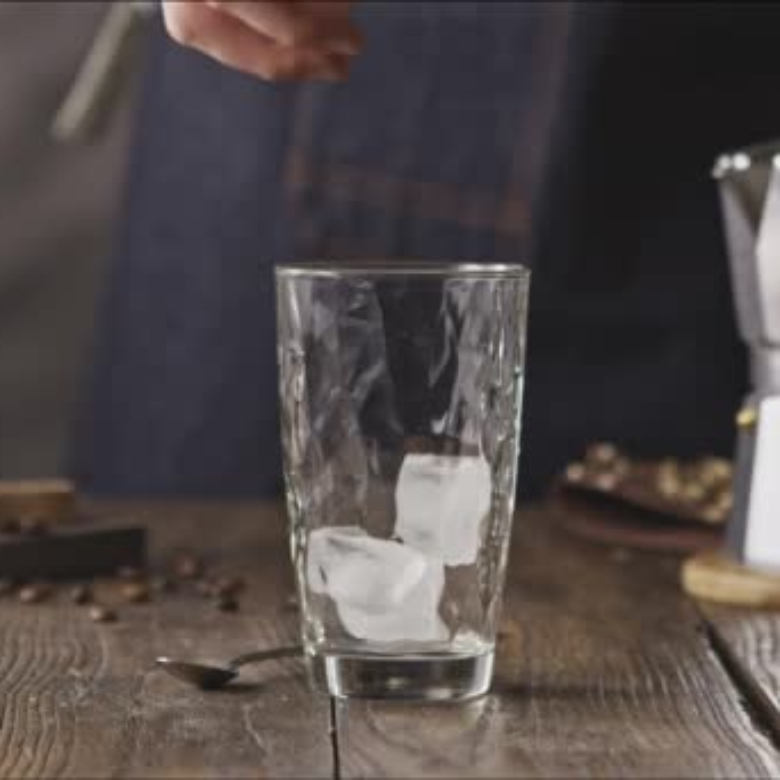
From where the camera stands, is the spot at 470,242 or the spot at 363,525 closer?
The spot at 363,525

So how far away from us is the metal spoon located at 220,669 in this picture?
1061 mm

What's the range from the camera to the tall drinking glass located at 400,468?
1014 mm

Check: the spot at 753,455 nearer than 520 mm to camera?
Nope

